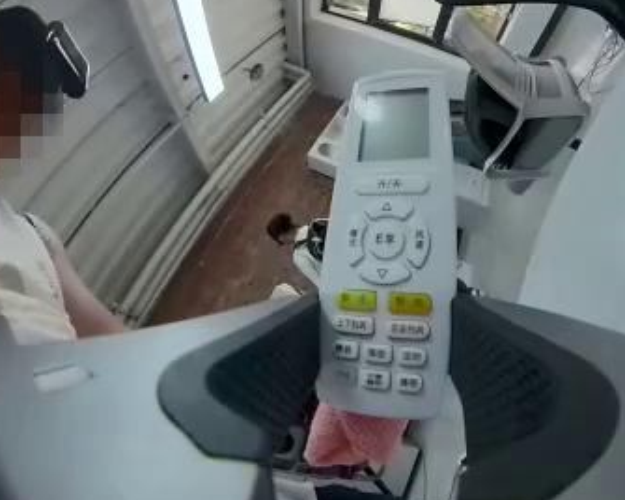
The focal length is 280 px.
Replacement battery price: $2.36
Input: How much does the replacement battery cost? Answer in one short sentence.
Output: The replacement battery costs $2.36.
Input: What distance is the spot at pixel (525, 172) from the camera at? (in feet) Round it. Just the number.
Output: 3
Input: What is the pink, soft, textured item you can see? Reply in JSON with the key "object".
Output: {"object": "cloth"}
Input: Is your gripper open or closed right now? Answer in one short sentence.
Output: My gripper is closed around an object.
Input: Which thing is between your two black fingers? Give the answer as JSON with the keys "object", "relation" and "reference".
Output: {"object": "white remote control", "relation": "between", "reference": "black gripper fingers"}
Input: What's the distance from my viewpoint to the spot at pixel (178, 137)? (in feet) Round it. Just the number.
Output: 9
